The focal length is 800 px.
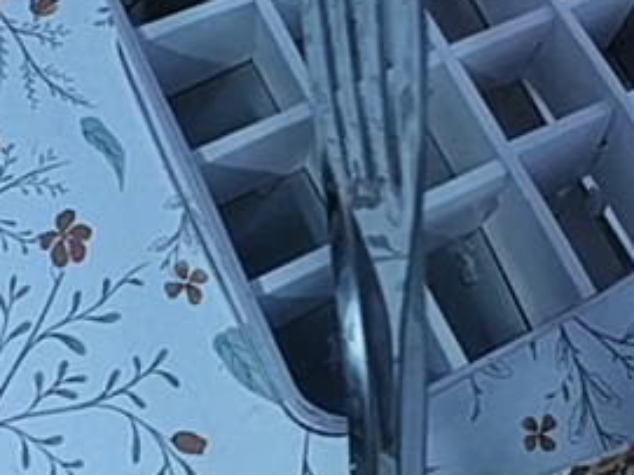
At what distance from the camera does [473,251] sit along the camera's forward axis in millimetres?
272

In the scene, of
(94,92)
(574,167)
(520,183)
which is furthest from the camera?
(94,92)

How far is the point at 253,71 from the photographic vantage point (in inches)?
10.80

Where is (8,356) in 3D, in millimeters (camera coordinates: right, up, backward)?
(-107, -42, -260)

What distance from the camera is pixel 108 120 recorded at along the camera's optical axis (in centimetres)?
28.7

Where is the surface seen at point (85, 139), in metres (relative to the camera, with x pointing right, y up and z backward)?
(-0.085, 0.035, -0.284)

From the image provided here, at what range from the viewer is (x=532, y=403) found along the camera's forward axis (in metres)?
0.268

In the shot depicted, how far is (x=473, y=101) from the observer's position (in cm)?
24.3

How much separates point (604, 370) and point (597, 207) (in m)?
0.060

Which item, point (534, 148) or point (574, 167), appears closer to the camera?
point (534, 148)

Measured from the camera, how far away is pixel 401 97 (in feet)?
0.243

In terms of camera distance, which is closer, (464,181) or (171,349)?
(464,181)

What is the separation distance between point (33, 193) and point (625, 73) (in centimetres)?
22.7

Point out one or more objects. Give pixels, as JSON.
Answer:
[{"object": "divided box", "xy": [450, 76]}]

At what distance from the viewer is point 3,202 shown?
27.5 cm

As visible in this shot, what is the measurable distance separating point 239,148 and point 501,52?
0.095 m

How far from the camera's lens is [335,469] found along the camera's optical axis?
25.8 centimetres

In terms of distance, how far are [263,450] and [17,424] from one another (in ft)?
0.275
